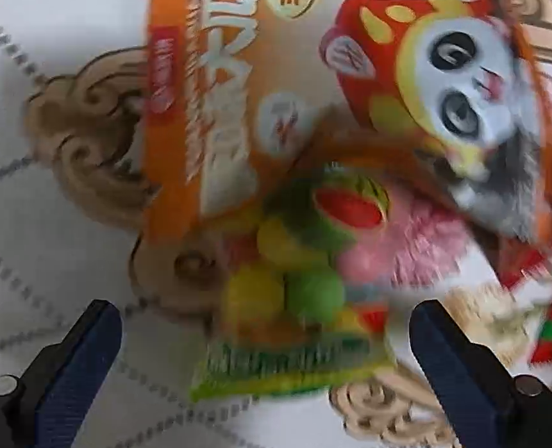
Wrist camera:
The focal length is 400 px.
measured depth of point x=456, y=11:
0.083 metres.
point x=141, y=65 depth estimate:
0.092 metres.
sensor-to-point x=219, y=52 distance:
0.089 metres.
line length point x=428, y=311 to point x=141, y=65:
0.101 metres.
which nearer point x=345, y=340 or point x=422, y=2:
Point x=422, y=2.
point x=177, y=143 camera range:
0.096 metres.
distance from camera to point x=428, y=311:
0.100 metres.
